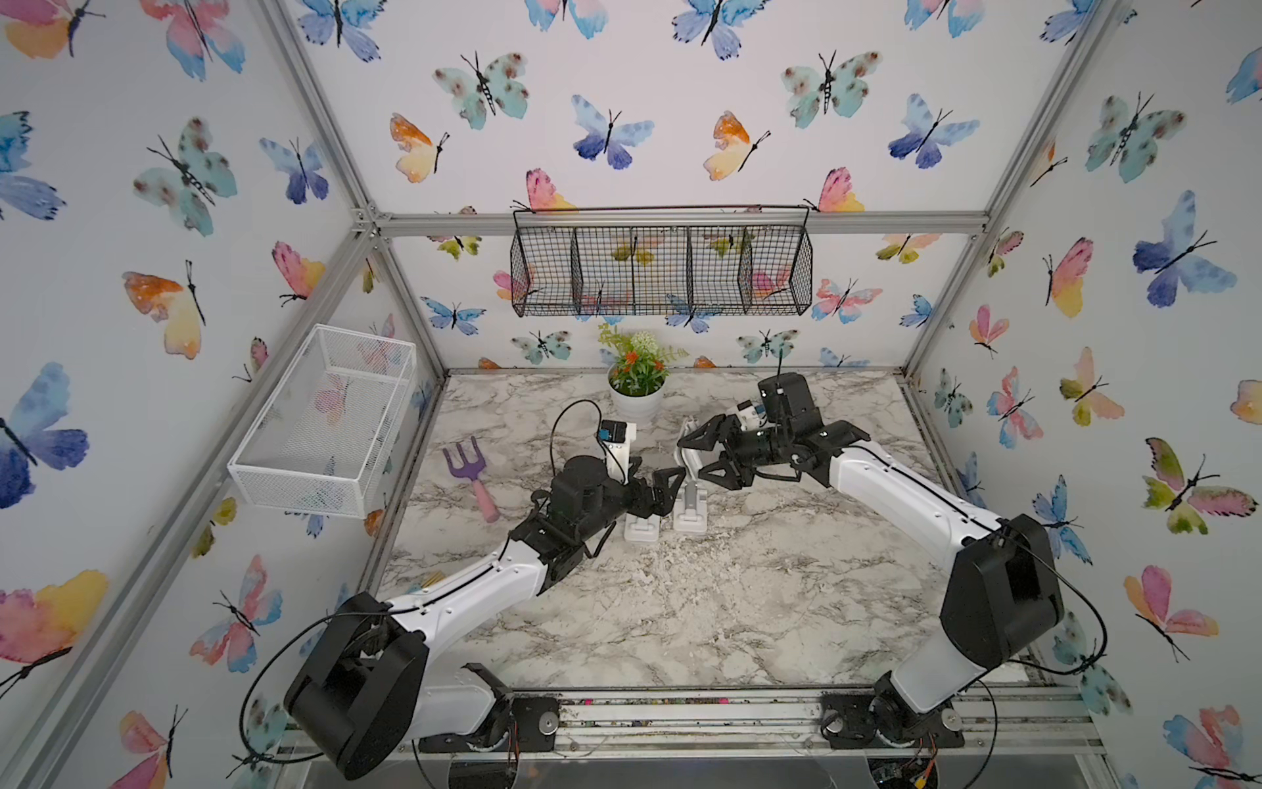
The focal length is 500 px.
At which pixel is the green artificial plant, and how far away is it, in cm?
(642, 370), 98.3 cm
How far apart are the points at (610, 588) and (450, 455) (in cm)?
46.0
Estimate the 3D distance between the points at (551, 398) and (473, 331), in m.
0.246
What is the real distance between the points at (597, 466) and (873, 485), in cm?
33.3
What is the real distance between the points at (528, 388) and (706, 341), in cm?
44.7
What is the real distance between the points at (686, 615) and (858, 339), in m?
0.759
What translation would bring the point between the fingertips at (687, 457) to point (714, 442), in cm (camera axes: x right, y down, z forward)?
3.6, -2.7, -7.0
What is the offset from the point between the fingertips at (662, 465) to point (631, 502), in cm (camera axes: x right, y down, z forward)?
-4.7, 4.5, -8.6
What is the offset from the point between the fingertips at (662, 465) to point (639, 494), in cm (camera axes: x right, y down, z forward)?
-3.5, 3.1, -9.8
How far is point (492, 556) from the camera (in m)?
0.567
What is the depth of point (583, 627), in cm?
84.9
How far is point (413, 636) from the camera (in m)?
0.435
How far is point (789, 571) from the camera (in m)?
0.915
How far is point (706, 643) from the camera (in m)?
0.837
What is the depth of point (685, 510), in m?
0.963
